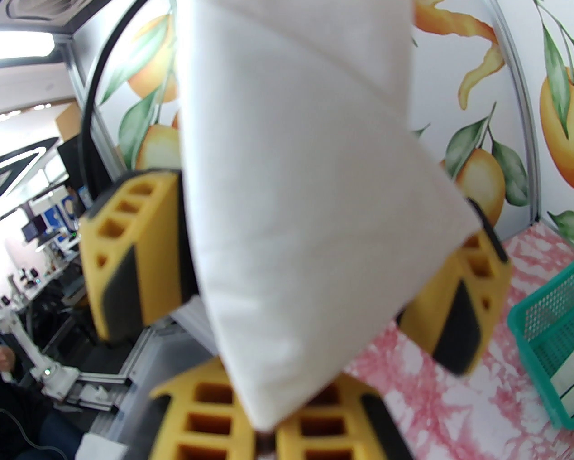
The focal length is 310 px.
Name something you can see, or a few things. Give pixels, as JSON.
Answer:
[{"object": "green basket", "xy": [547, 323]}]

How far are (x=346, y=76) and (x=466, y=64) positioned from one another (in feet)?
2.289

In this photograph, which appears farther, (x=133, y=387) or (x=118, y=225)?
(x=133, y=387)

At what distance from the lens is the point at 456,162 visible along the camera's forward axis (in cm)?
61.4

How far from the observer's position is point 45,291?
2.594 meters

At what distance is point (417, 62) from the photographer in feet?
1.719

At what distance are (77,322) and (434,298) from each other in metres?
3.388

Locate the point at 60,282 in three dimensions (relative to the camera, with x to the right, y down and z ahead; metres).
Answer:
(-2.487, 0.619, 2.580)

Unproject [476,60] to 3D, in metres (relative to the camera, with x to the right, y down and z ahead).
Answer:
(0.452, -0.381, 0.500)

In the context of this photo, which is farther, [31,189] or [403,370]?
[31,189]

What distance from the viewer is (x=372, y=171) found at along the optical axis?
0.057 metres

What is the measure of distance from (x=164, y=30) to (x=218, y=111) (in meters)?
0.671

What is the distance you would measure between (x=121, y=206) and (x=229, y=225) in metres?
0.060

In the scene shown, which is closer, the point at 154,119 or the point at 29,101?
the point at 154,119

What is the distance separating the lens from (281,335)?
0.178 feet

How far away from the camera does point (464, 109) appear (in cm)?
55.8

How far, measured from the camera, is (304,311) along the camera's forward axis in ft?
0.179

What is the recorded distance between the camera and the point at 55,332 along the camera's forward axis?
2.534 meters
